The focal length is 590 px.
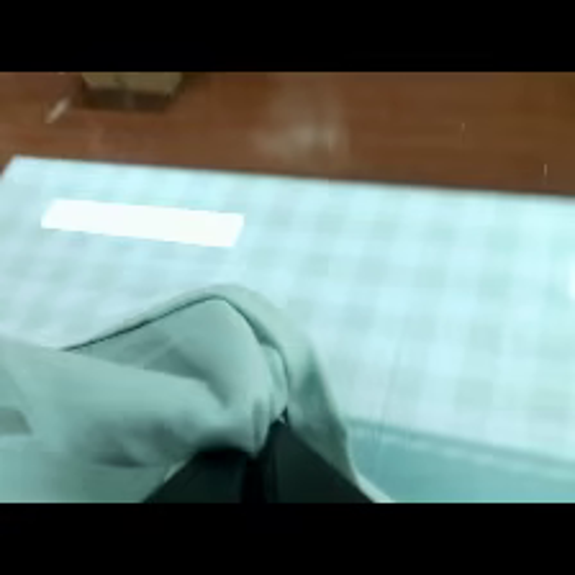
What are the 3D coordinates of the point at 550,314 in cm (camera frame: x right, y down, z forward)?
(34.6, -0.7, 67.9)

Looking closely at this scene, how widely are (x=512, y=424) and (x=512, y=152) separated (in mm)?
388

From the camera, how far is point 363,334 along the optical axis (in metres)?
0.725

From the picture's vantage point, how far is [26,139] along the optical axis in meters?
1.079

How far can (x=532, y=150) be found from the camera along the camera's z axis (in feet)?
2.612

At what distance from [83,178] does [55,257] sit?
0.162 m

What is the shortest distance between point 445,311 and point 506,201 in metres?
0.182

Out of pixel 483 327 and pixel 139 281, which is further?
pixel 139 281

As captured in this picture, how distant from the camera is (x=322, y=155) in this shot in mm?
883

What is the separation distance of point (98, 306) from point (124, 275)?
0.059m

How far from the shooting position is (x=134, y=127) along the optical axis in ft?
3.353

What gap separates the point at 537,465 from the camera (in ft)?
1.979

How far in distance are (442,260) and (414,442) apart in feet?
0.793

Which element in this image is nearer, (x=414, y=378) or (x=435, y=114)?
(x=414, y=378)

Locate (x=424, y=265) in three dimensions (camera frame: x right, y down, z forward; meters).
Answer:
(0.224, -0.070, 0.750)

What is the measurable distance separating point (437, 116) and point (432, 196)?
5.91 inches

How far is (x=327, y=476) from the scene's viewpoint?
0.475ft

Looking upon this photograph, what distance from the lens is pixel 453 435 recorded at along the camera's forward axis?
642 mm

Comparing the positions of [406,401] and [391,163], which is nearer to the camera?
[406,401]

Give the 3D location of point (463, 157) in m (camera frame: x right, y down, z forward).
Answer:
(0.297, -0.226, 0.818)

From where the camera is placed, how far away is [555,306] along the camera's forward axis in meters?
0.682
